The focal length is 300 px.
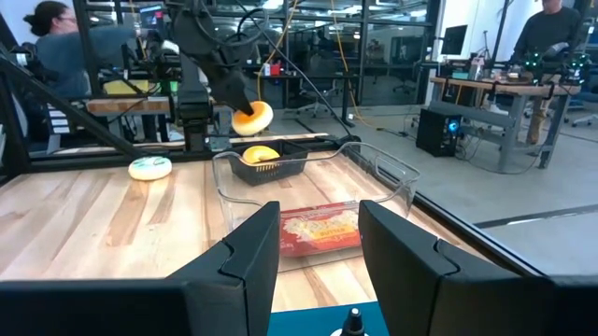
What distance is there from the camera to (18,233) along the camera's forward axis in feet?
1.408

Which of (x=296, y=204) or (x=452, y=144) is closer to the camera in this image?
(x=296, y=204)

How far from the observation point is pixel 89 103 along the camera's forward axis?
1.536 m

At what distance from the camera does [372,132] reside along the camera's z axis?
14.402 ft

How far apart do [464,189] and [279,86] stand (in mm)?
3253

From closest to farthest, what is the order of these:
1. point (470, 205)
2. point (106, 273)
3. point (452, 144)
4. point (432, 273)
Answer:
point (432, 273)
point (106, 273)
point (470, 205)
point (452, 144)

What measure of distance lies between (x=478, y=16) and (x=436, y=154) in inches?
83.89

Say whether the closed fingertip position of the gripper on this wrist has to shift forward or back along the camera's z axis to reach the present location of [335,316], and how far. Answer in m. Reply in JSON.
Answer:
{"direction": "forward", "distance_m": 0.185}

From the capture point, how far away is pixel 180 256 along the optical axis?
0.391 metres

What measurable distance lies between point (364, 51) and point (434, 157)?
225.4 centimetres

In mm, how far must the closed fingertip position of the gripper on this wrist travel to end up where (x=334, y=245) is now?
296

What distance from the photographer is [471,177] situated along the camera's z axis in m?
2.825

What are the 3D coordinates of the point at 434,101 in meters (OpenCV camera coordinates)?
(1.676, -0.801, 3.744)

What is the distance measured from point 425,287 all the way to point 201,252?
0.381 meters

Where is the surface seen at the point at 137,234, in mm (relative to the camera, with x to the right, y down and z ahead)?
(-230, 99, 435)

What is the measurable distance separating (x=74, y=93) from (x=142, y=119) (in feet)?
1.136

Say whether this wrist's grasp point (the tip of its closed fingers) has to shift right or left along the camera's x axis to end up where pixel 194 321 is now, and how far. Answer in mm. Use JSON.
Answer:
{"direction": "left", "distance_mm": 24}

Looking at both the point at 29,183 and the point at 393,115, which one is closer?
the point at 29,183

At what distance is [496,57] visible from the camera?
3670 millimetres

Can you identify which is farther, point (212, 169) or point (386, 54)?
point (386, 54)

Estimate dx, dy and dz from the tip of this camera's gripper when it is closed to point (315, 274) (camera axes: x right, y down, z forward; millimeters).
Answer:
(10, 110, 251)

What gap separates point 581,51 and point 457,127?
1.287 metres

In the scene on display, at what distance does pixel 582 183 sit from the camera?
270.4 cm

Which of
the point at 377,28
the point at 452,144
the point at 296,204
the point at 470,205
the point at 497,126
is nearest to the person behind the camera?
the point at 296,204

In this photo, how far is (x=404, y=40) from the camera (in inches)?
195.39

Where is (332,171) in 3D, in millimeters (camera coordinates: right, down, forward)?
(76, 11, 686)

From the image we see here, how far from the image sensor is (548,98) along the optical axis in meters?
2.806
